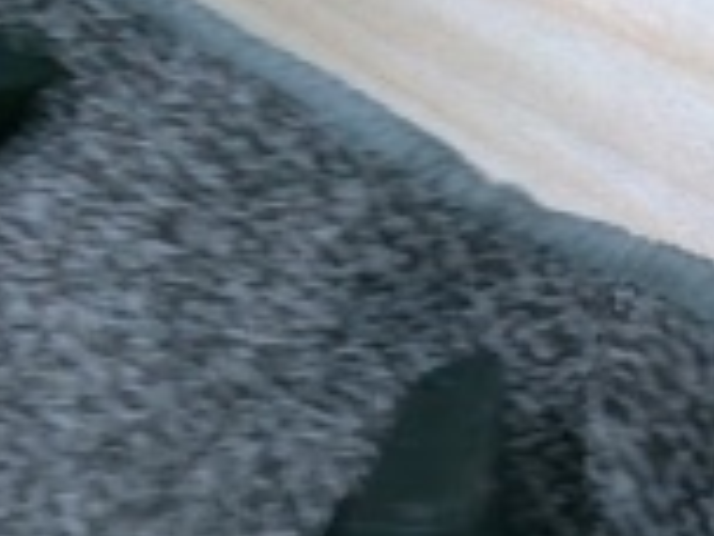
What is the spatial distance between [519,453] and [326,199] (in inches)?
1.28

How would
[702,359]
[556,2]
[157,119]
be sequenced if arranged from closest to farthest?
[702,359] < [157,119] < [556,2]

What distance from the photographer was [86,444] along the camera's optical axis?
0.103m

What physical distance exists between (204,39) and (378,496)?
63mm

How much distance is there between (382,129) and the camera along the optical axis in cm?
10.8

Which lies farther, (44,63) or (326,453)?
(44,63)

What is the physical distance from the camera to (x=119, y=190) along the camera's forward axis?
112 mm

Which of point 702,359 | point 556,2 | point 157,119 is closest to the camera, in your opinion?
point 702,359

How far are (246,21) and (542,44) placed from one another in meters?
0.040

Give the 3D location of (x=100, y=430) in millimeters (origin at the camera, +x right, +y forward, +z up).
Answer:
(-23, 103, -16)

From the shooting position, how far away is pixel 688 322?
0.088m

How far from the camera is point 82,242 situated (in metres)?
0.111

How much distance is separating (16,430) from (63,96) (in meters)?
0.036

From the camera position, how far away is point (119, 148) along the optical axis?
114mm

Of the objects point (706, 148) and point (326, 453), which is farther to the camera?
point (706, 148)

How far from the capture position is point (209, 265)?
107 millimetres

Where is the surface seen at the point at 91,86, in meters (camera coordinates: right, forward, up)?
(-0.027, 0.119, 0.019)

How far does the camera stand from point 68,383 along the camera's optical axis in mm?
106

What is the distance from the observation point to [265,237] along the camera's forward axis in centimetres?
10.6

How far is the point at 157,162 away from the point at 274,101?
0.53 inches

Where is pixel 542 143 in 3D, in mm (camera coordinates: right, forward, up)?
(23, 127, 16)

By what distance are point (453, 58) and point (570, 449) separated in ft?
0.207
